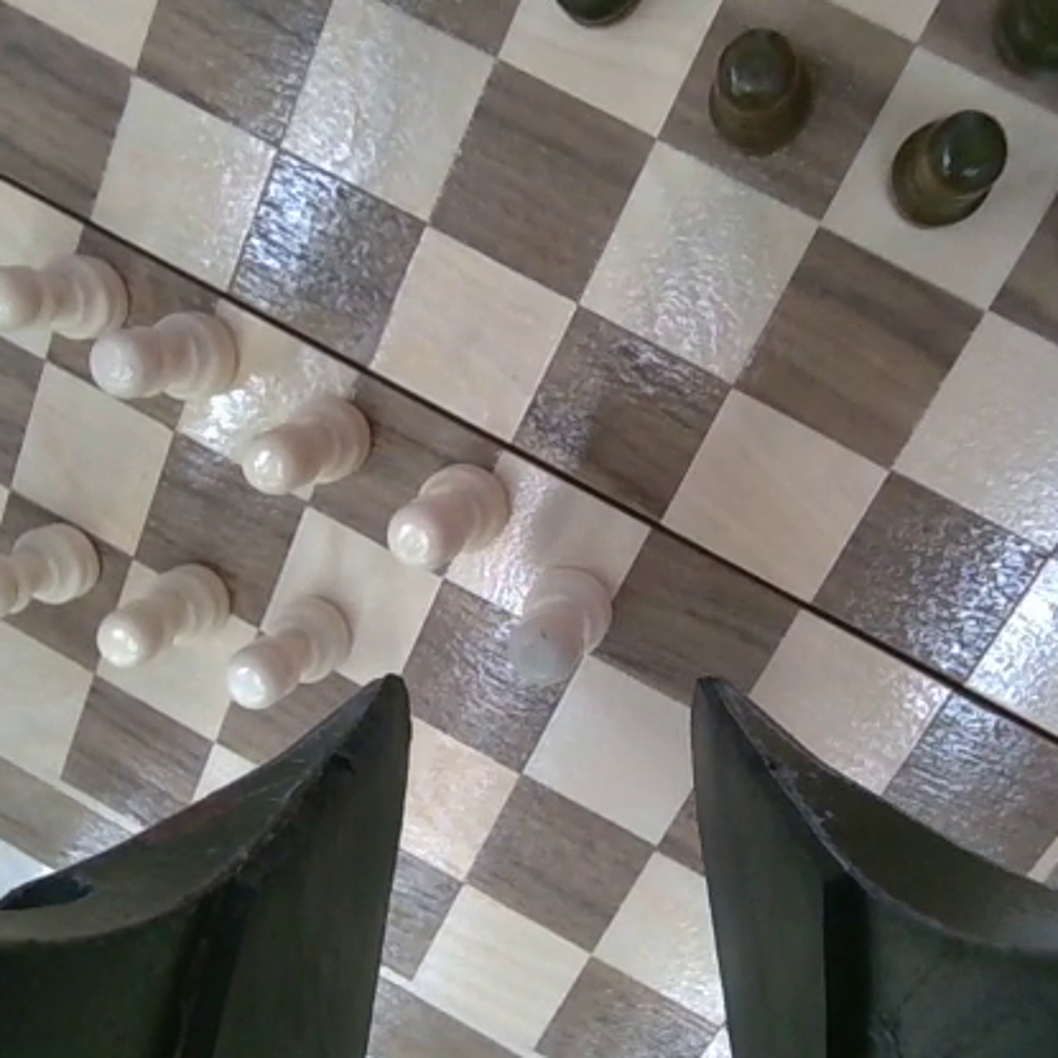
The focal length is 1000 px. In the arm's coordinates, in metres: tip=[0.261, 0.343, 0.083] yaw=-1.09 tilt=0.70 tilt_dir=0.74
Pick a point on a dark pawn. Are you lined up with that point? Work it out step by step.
Dark pawn: at (952, 159)
Going straight down, the gripper lands at: (572, 667)
Offset right in the image ≈ 0.053 m
Offset up in the image ≈ 0.077 m
Image right, in the arm's axes = (cos(yaw), sin(yaw)) = (cos(-1.09), sin(-1.09)) = (0.462, -0.887)
Image up, in the arm's axes = (-sin(yaw), cos(yaw)) = (0.887, 0.462)
Move = offset right × image right + offset up × image up = 0.053 × (0.462, -0.887) + 0.077 × (0.887, 0.462) = (0.093, -0.011) m
New position = tip + move = (0.261, 0.343) + (0.093, -0.011) = (0.354, 0.332) m
Length of the move = √(0.093² + (-0.011)²) = 0.094 m
Lined up (within 0.02 m)? 0.094 ≥ 0.02, so no
